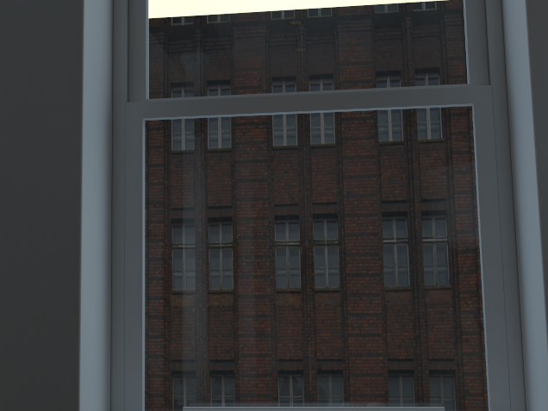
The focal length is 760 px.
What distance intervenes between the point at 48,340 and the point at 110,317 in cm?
35

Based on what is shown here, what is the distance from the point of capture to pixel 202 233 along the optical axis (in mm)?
2761

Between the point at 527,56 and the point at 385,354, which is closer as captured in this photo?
the point at 527,56

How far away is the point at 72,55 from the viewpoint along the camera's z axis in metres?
2.53

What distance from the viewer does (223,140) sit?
2795mm

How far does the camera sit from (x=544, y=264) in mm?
2320

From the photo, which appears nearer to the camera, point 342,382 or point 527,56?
point 527,56

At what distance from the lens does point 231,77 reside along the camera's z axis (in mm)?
2856

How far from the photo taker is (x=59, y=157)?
2.49m

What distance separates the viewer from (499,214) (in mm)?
2670

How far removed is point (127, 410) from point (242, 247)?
0.71 m

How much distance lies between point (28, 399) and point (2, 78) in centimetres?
106

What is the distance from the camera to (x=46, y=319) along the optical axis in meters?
2.43

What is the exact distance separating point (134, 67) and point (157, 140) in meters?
0.31

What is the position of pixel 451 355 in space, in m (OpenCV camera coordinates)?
(0.61, 0.51, 2.64)

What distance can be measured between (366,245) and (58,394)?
45.2 inches

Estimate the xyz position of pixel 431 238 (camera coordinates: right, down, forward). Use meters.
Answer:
(0.55, 0.11, 2.69)

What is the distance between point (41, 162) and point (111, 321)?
642 millimetres

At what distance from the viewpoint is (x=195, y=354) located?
2714mm

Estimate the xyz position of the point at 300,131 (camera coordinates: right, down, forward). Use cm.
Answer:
(9, -27, 277)
